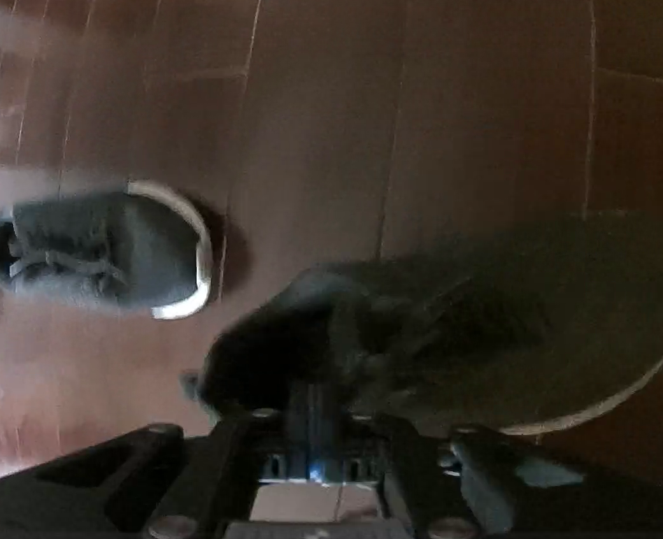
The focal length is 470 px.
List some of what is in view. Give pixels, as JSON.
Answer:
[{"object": "black knit sneaker", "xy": [489, 318]}]

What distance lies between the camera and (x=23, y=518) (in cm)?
5.1

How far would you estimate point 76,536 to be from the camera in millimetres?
51

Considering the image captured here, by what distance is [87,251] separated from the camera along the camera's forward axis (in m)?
0.31

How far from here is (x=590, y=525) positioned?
5.4cm

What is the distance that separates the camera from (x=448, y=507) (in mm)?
63

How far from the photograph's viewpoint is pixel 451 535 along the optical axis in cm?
5.6

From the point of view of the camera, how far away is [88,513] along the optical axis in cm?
5.7
